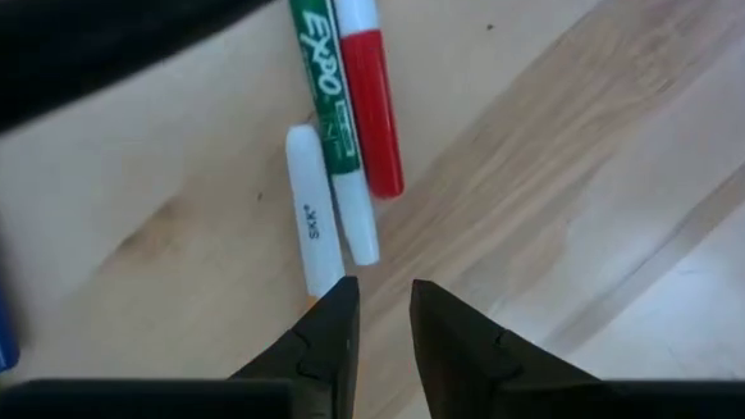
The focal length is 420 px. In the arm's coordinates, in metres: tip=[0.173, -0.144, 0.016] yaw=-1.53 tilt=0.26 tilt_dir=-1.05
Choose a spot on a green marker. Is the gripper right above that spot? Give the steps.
Green marker: at (356, 206)
Going straight down, the gripper lands at: (366, 270)
Offset right in the image ~ -0.003 m
Offset up in the image ~ 0.020 m
Image right, in the arm's axes = (cos(yaw), sin(yaw)) = (cos(-1.53), sin(-1.53)) = (0.041, -0.999)
Image up, in the arm's axes = (-sin(yaw), cos(yaw)) = (0.999, 0.041)
Move = offset right * image right + offset up * image up = -0.003 * (0.041, -0.999) + 0.020 * (0.999, 0.041) = (0.020, 0.004) m
Goal = tip + move = (0.173, -0.144) + (0.020, 0.004) = (0.193, -0.140) m
Distance to move = sqrt(0.020**2 + 0.004**2) = 0.02040 m
Lined up (within 0.02 m)? 0.02040 >= 0.02, so no
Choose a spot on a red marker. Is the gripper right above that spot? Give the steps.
Red marker: at (356, 12)
Going straight down, the gripper lands at: (366, 270)
Offset right in the image ~ -0.004 m
Offset up in the image ~ 0.073 m
Image right, in the arm's axes = (cos(yaw), sin(yaw)) = (cos(-1.53), sin(-1.53)) = (0.041, -0.999)
Image up, in the arm's axes = (-sin(yaw), cos(yaw)) = (0.999, 0.041)
Move = offset right * image right + offset up * image up = -0.004 * (0.041, -0.999) + 0.073 * (0.999, 0.041) = (0.073, 0.007) m
Goal = tip + move = (0.173, -0.144) + (0.073, 0.007) = (0.246, -0.137) m
Distance to move = sqrt(0.073**2 + 0.007**2) = 0.073 m
Lined up (within 0.02 m)? 0.073 >= 0.02, so no
